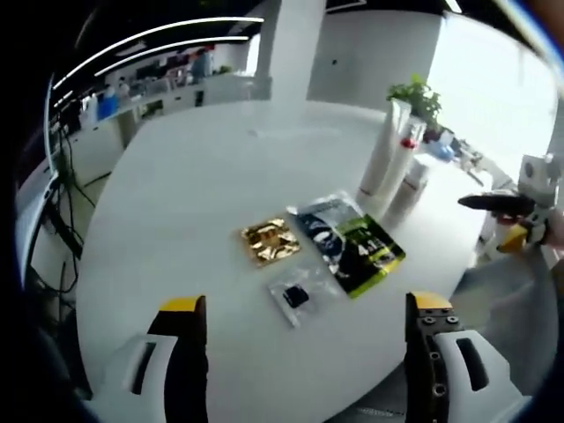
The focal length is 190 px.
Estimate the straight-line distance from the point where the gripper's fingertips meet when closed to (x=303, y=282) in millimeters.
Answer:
80

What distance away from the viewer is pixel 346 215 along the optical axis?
0.928 feet

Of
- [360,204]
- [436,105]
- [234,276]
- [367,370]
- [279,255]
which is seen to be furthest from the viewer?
[436,105]

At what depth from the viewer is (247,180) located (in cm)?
32.3

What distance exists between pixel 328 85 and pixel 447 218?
10.036ft

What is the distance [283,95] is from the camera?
91.57 inches

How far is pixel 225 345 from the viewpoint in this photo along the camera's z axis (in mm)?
137

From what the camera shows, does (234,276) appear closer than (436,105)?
Yes

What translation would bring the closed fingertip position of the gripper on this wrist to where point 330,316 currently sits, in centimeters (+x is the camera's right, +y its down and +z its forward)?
(3.5, 5.4, 5.0)

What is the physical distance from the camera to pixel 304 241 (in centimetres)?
24.1

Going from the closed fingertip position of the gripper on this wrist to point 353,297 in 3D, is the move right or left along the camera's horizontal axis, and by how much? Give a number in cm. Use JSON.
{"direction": "right", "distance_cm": 6.5}

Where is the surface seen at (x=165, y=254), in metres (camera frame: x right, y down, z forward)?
(-0.174, 0.049, 0.193)

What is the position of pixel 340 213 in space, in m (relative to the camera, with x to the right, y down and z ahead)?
(0.064, -0.005, 0.284)

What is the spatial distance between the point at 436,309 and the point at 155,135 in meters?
0.791

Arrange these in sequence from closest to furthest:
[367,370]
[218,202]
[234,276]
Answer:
[367,370] → [234,276] → [218,202]

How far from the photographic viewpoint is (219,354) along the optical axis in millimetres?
128

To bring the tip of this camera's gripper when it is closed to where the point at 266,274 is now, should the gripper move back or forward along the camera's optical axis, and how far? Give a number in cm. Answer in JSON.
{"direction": "forward", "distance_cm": 7.7}

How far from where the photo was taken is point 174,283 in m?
0.170

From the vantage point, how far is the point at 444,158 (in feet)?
2.294

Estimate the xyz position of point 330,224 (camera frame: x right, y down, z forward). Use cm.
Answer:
(4.4, 1.1, 26.4)

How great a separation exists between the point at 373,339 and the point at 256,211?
0.753 feet

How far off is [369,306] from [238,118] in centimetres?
69.7

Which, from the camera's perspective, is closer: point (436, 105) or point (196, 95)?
point (436, 105)

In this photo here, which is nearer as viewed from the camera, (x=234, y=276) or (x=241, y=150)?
(x=234, y=276)

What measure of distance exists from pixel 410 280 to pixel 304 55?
9.773 ft

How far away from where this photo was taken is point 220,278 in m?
0.187

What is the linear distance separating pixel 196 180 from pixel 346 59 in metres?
3.060
